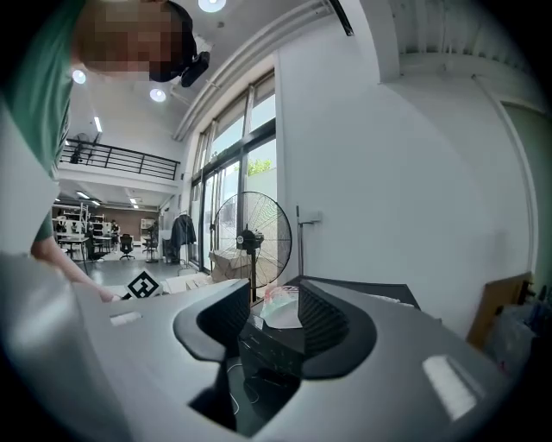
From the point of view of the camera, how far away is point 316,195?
1014 millimetres

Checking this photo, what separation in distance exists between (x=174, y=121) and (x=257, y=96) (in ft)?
13.715

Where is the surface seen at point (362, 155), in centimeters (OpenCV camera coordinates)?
(65.1, -44.5, 79.8)

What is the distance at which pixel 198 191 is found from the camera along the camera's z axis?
3431 millimetres

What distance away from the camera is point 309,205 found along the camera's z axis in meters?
1.047

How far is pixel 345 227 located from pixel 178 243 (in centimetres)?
344.3

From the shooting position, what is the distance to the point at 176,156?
433.0 centimetres

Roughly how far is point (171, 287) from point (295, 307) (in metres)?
2.685

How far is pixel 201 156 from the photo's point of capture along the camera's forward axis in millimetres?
3733

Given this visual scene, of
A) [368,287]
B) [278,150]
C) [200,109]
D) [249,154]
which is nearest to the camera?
[368,287]

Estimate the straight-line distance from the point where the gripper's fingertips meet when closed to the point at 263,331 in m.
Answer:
0.333

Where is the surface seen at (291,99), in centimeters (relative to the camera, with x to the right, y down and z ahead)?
(21.2, -137.4, 122.4)

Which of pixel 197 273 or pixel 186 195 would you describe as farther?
pixel 186 195

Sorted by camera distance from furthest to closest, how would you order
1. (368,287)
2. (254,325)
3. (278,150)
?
(278,150) > (368,287) > (254,325)

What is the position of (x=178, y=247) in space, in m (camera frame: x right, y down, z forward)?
(-2.379, 0.769, 2.768)

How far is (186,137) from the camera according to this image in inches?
171.06

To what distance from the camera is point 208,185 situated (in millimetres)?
3077

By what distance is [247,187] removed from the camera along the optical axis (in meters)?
2.067

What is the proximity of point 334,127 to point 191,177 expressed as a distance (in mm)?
4414

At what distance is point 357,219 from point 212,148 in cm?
385.2

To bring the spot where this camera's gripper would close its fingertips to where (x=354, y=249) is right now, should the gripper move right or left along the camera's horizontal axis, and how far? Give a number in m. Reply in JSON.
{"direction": "right", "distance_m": 0.570}

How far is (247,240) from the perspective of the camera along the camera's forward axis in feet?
3.384

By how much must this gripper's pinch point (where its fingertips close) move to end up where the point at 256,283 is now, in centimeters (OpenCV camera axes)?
(-14.5, 53.3, 95.1)

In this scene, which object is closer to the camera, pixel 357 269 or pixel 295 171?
pixel 357 269

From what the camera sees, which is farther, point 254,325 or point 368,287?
point 368,287

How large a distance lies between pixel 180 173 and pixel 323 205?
5.106 m

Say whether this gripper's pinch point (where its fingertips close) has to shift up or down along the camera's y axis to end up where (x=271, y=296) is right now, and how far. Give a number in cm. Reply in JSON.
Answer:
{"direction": "down", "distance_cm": 25.0}
